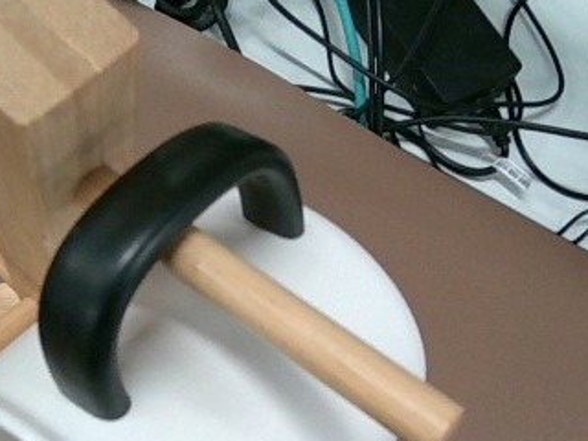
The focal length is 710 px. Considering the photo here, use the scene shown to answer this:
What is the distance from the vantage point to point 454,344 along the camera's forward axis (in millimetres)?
481

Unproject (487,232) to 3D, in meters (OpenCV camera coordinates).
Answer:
(0.143, 0.010, 0.523)

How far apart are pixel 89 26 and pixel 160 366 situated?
65 millimetres

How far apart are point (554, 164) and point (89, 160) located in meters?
0.510

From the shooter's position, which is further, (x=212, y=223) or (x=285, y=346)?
(x=212, y=223)

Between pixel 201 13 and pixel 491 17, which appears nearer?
pixel 201 13

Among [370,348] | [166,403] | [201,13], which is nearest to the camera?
[370,348]

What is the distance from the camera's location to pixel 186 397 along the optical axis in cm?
13.8

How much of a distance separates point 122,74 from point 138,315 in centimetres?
5.0

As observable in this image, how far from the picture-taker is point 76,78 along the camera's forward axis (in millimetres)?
107

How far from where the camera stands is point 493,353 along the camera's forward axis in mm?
485

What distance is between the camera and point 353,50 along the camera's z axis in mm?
531

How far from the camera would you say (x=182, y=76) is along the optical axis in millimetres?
511

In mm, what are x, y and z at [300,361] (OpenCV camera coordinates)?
(1, 22, 110)

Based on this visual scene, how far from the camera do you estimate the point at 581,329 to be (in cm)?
50.8

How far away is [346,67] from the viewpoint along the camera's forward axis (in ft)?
1.845

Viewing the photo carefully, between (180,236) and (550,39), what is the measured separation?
1.917 ft

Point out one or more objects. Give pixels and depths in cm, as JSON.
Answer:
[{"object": "peg", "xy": [311, 344], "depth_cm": 10.8}, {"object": "black loop handle", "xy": [138, 261], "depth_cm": 11.4}]
